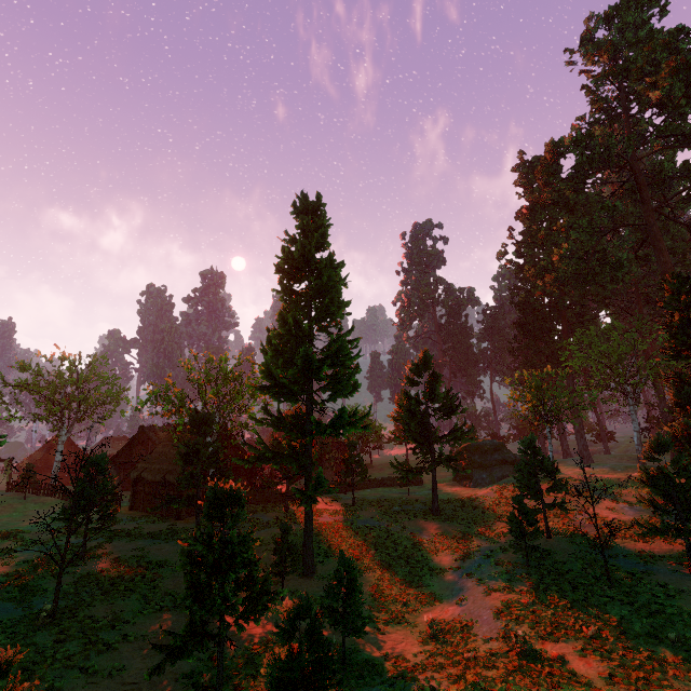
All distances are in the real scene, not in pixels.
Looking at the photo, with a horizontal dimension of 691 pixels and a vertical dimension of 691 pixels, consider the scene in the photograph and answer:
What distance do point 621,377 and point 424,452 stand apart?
79.9 feet

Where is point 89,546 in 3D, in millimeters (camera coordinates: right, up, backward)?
(-17221, -13523, -23203)

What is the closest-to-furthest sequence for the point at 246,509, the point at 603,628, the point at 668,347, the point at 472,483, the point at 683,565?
the point at 603,628
the point at 683,565
the point at 668,347
the point at 246,509
the point at 472,483

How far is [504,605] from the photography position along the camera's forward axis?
49.7ft

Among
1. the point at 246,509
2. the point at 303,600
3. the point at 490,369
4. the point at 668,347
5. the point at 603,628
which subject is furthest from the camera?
the point at 490,369

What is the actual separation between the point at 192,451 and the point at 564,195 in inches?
2005

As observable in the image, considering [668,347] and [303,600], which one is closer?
[303,600]

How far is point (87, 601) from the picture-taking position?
15.8 meters

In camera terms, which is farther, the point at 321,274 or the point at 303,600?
the point at 321,274

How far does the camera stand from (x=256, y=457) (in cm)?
2039

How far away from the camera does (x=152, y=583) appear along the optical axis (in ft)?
57.6

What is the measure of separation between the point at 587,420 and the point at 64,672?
259ft

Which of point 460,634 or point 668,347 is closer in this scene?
point 460,634

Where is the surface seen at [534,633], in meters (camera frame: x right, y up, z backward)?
(7.07, -10.74, -12.90)

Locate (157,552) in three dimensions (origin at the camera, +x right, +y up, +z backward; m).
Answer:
(-11.86, -13.02, -21.75)

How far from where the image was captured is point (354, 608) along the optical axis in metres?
12.3

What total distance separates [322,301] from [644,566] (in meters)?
22.1

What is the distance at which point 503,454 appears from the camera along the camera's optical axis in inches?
1485

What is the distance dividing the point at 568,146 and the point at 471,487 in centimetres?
3916

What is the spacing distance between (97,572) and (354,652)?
14.8 meters

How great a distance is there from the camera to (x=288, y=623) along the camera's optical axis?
21.8ft

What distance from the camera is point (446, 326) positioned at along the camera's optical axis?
74062 mm

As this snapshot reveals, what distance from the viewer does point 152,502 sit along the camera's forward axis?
32.0 metres
